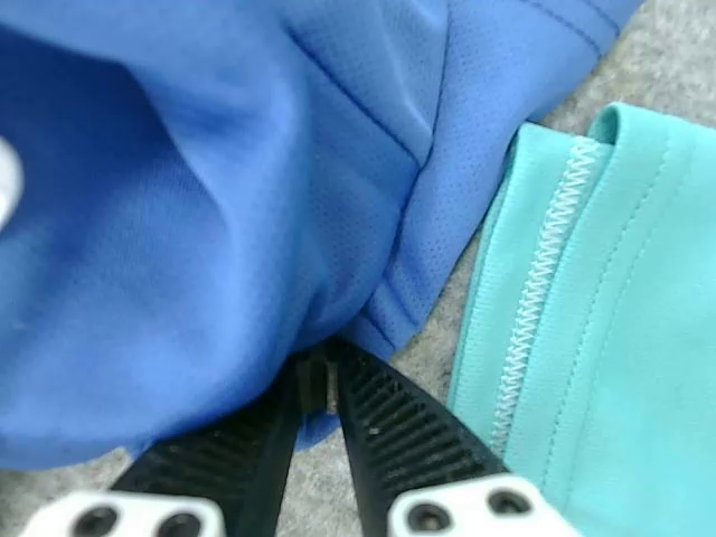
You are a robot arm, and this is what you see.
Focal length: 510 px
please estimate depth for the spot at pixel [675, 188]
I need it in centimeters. It's about 11.3 cm away.
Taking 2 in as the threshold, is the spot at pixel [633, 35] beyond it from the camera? Yes
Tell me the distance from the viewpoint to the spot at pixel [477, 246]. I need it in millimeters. The spot at pixel [477, 246] sits about 123 mm away.
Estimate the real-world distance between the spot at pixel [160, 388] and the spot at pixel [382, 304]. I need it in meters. Straight line: 0.053 m.
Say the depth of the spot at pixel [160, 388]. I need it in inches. Roughly 3.2 in.
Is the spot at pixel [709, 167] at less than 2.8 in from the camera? No
